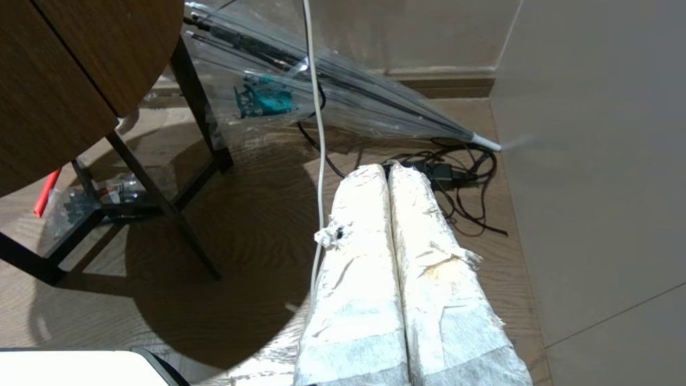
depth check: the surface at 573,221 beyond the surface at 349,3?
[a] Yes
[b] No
b
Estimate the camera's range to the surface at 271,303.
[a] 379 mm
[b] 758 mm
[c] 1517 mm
b
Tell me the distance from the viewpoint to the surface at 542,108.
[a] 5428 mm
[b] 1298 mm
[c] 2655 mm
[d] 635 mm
d
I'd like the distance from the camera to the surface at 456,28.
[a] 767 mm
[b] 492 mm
a
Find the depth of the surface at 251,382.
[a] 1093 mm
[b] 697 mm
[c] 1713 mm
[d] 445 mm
b
